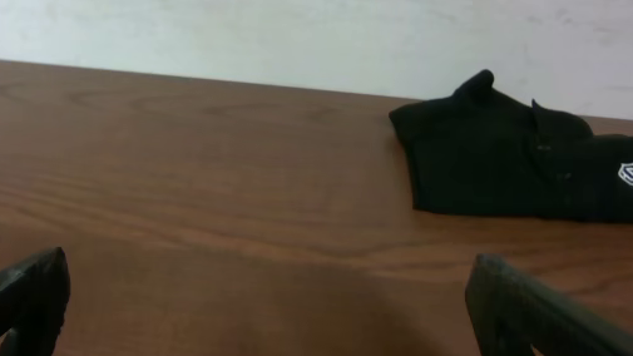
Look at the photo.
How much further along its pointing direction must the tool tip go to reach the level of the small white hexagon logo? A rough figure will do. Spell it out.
two hundred forty-four millimetres
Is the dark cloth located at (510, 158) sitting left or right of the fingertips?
right
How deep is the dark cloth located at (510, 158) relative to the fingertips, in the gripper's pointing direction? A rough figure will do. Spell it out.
two hundred ninety millimetres
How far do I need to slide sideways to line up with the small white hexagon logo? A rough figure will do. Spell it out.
right: three hundred twenty-three millimetres
